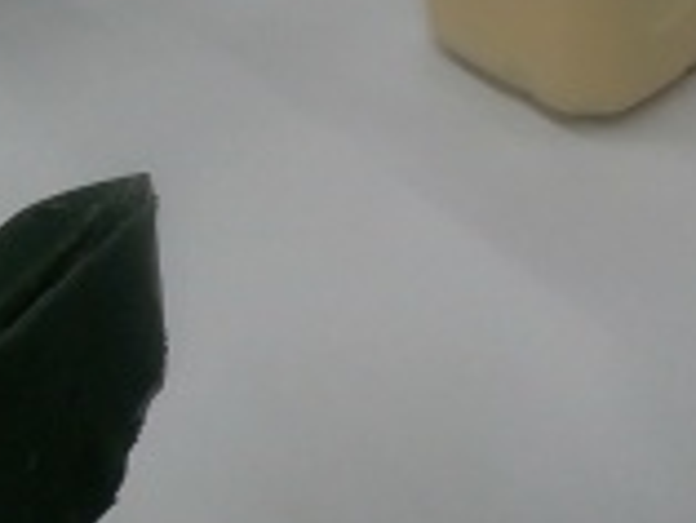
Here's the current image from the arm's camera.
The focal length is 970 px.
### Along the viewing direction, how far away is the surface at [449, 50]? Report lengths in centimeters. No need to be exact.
around 31 centimeters

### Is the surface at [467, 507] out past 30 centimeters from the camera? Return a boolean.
false

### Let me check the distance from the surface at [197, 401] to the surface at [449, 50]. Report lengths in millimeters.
around 149 millimeters

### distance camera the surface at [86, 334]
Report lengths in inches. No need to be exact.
around 3 inches

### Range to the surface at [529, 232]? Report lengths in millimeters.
around 253 millimeters

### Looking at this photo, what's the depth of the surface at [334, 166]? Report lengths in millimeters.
around 280 millimeters

